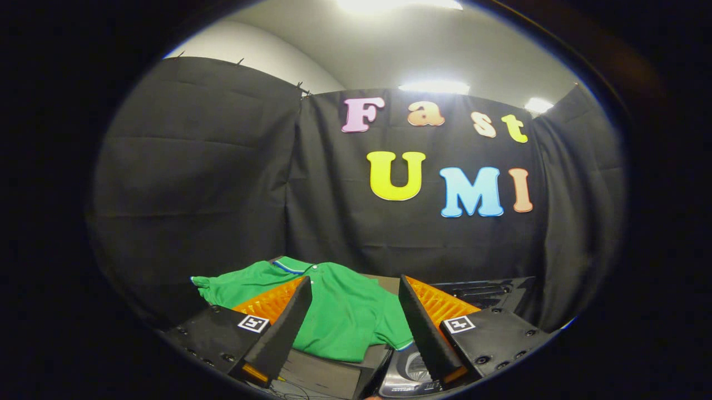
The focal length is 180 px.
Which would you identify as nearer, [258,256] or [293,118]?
[258,256]

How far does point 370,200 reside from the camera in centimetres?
99.9

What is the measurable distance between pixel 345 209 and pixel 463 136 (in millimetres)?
868

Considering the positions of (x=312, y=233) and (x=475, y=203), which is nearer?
(x=475, y=203)

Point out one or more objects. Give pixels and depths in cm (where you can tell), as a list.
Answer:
- dark ribbed panel (478, 292): 32.1 cm
- dark bench (329, 369)
- washing machine (409, 369)
- green polo shirt (339, 316): 22.4 cm

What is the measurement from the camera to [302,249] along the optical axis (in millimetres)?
1001

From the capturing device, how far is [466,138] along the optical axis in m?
0.886

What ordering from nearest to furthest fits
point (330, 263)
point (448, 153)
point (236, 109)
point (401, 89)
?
point (330, 263) → point (236, 109) → point (448, 153) → point (401, 89)

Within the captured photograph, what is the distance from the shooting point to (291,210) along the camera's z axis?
1.004m

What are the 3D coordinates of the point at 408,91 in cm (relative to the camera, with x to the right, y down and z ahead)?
(33.9, -95.2, 101.4)

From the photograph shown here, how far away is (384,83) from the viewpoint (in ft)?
6.935

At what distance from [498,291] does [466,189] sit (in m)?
0.694

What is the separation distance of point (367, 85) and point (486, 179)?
2497 mm

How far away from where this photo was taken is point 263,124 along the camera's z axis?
820mm

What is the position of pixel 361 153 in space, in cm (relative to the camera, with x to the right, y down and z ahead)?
(0.5, -36.5, 103.1)

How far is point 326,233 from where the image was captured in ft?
3.326

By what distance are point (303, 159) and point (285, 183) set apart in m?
0.197

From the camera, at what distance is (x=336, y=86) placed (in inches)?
79.94
